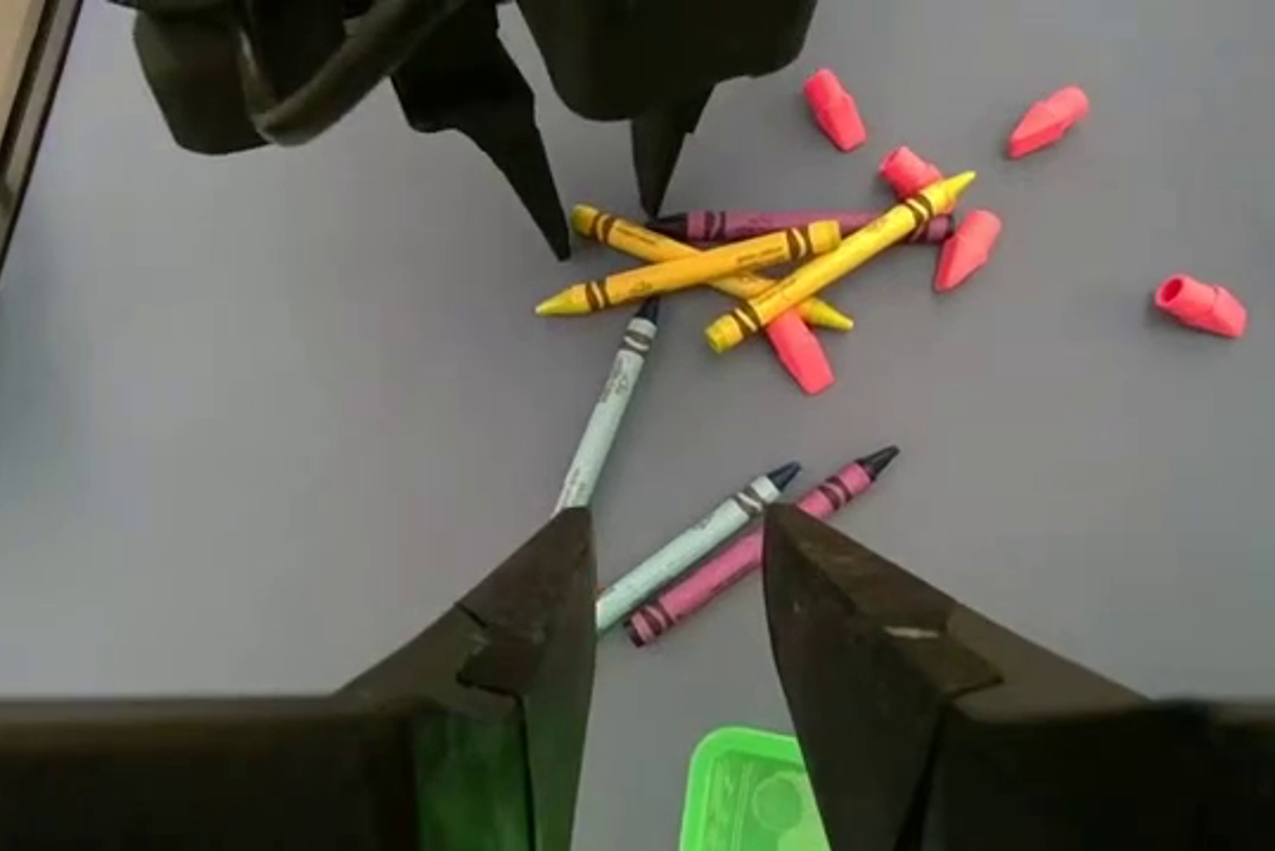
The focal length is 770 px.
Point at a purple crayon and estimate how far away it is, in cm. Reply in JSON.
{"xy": [714, 577], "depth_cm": 21.4}
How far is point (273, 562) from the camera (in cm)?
23.3
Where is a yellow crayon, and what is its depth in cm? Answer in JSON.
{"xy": [904, 221], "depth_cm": 22.1}
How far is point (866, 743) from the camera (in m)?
0.074
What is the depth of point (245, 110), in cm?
15.0
